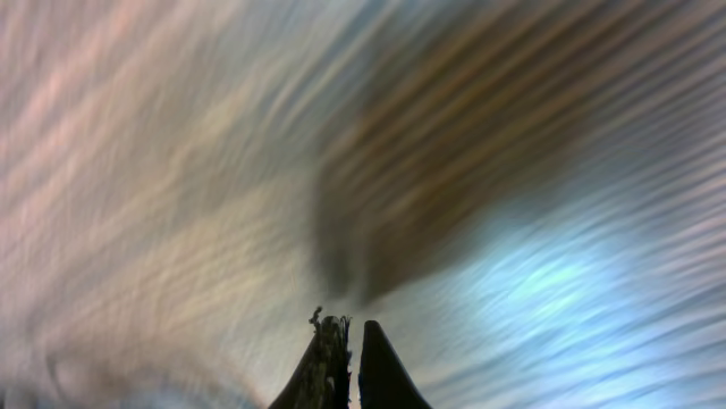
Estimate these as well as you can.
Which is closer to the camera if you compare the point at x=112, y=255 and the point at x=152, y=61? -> The point at x=152, y=61
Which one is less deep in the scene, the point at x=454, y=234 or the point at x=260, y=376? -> The point at x=454, y=234
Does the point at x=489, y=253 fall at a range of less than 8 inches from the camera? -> Yes
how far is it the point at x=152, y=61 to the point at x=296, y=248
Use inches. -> ~2.4 inches
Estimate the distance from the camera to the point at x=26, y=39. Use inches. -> ~3.9 inches
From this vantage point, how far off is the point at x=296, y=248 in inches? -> ~4.2 inches
